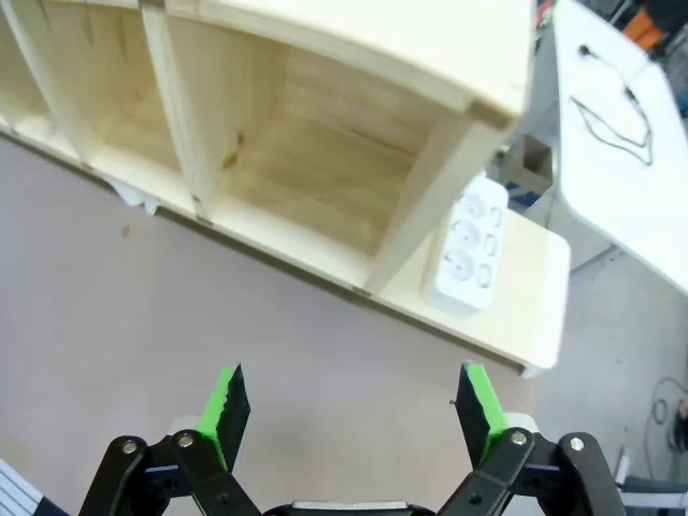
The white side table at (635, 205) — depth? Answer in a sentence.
The white side table at (635, 205) sits 67.9 cm from the camera.
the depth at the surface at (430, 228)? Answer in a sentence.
As far as I can tell, the surface at (430, 228) is 26.5 cm from the camera.
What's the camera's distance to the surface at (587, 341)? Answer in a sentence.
From where the picture was taken, the surface at (587, 341) is about 152.1 cm away.
